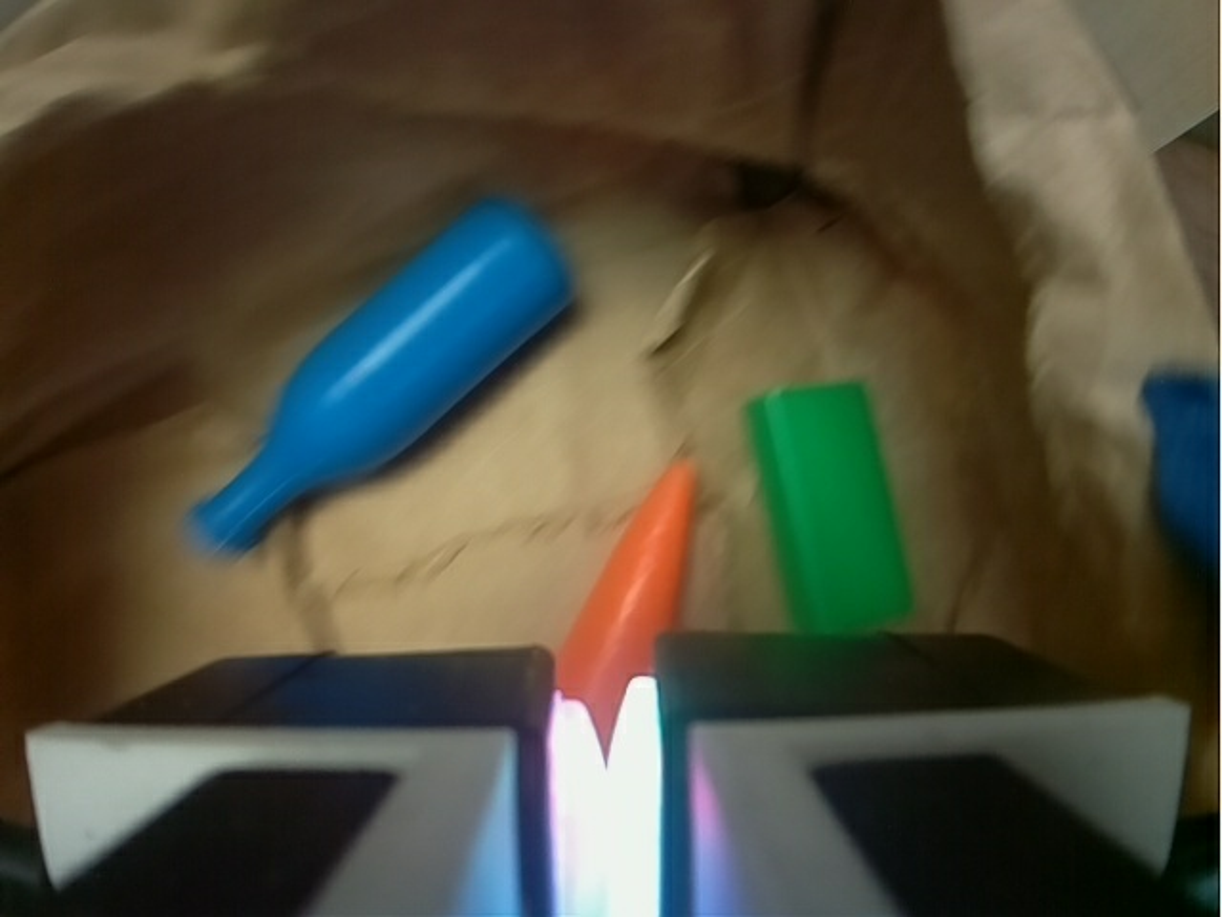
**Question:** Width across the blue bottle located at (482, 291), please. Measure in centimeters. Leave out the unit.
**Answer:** 3.1

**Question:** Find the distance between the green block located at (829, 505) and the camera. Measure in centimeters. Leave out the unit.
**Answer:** 15.2

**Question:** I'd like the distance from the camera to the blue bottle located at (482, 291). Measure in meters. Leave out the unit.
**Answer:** 0.143

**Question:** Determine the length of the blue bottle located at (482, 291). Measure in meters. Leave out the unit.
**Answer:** 0.111

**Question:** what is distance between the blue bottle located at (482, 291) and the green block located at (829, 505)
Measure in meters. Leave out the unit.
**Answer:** 0.097

